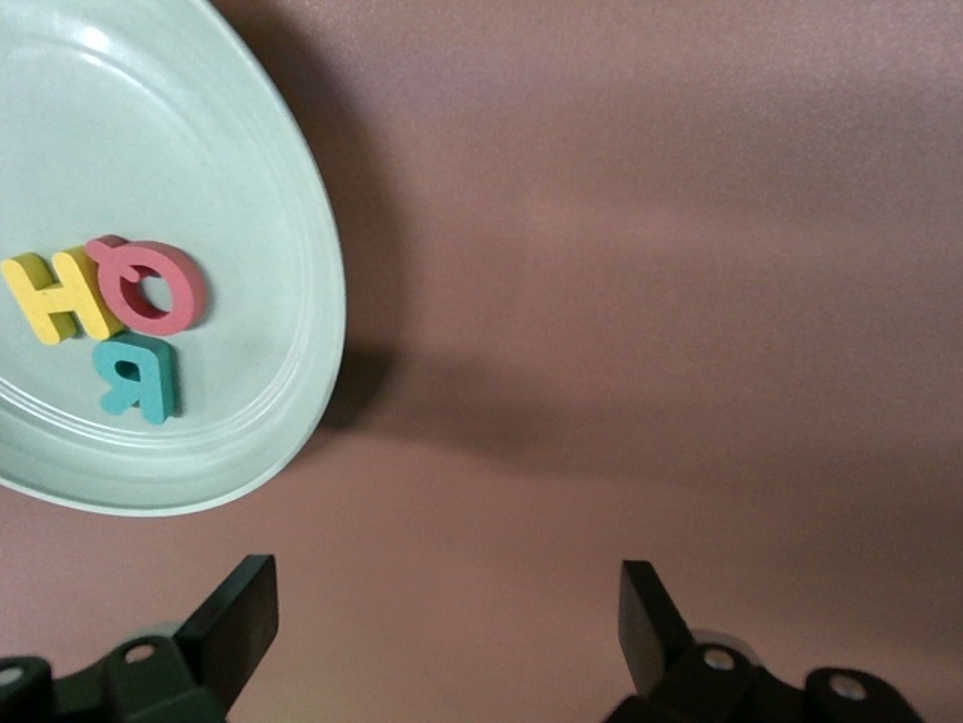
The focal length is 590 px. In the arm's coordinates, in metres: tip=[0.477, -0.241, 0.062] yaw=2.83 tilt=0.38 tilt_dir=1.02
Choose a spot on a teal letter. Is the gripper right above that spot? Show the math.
Teal letter: pixel (136, 362)
Going straight down, the gripper lands at: (475, 449)
Gap right in the picture ≈ -0.119 m
Gap up in the picture ≈ 0.041 m
Picture right, in the arm's axes = (cos(yaw), sin(yaw)) = (cos(2.83), sin(2.83)) = (-0.952, 0.307)
Picture up, in the arm's axes = (-sin(yaw), cos(yaw)) = (-0.307, -0.952)
Move = gap right × picture right + gap up × picture up = -0.119 × (-0.952, 0.307) + 0.041 × (-0.307, -0.952) = (0.101, -0.076) m
New position = tip + move = (0.477, -0.241) + (0.101, -0.076) = (0.578, -0.317) m
Length of the move = √(0.101² + (-0.076)²) = 0.126 m
Lined up (within 0.02 m)? 0.126 ≥ 0.02, so no
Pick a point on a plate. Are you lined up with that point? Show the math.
Plate: pixel (148, 128)
Going straight down, the gripper lands at: (475, 449)
Gap right in the picture ≈ -0.096 m
Gap up in the picture ≈ 0.118 m
Picture right, in the arm's axes = (cos(yaw), sin(yaw)) = (cos(2.83), sin(2.83)) = (-0.952, 0.307)
Picture up, in the arm's axes = (-sin(yaw), cos(yaw)) = (-0.307, -0.952)
Move = gap right × picture right + gap up × picture up = -0.096 × (-0.952, 0.307) + 0.118 × (-0.307, -0.952) = (0.055, -0.142) m
New position = tip + move = (0.477, -0.241) + (0.055, -0.142) = (0.532, -0.383) m
Length of the move = √(0.055² + (-0.142)²) = 0.152 m
Lined up (within 0.02 m)? 0.152 ≥ 0.02, so no
